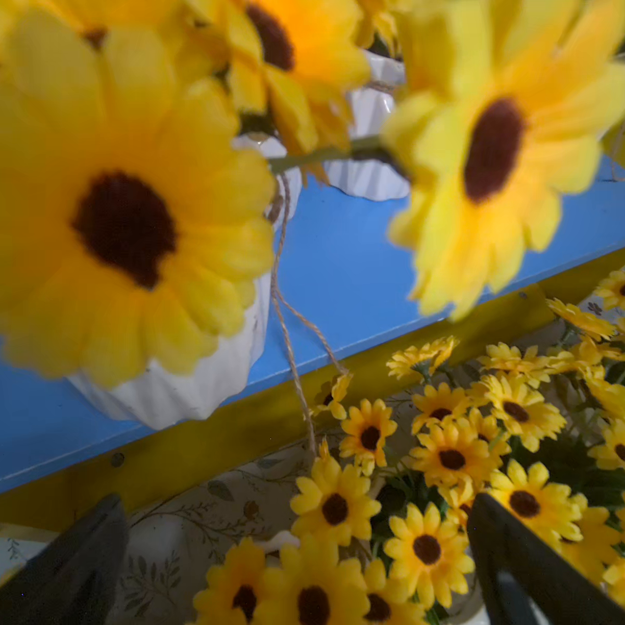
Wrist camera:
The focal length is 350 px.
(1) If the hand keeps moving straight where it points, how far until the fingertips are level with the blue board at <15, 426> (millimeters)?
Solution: Estimated 45 millimetres.
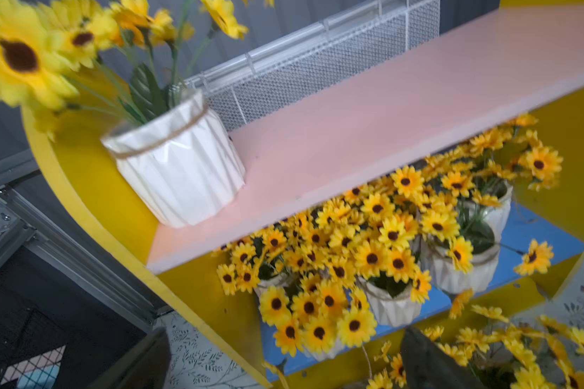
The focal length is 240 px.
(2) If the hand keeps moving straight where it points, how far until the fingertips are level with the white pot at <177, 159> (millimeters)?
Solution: Estimated 103 millimetres.
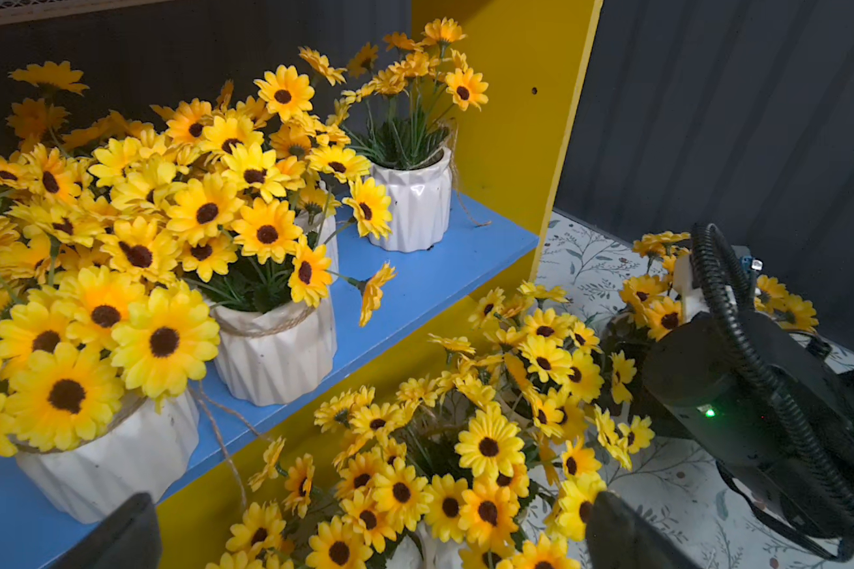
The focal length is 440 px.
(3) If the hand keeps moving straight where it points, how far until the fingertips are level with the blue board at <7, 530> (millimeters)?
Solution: Estimated 98 millimetres.
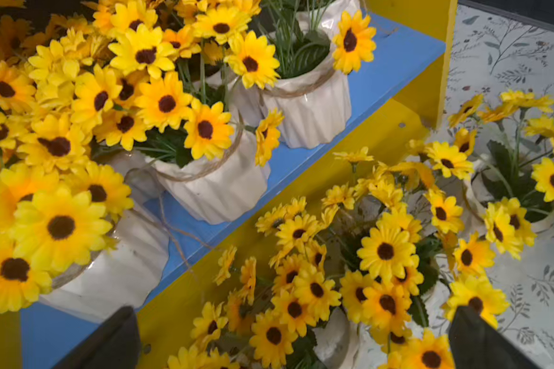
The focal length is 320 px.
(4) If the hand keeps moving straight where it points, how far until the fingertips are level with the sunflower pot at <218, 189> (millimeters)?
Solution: Estimated 146 millimetres.
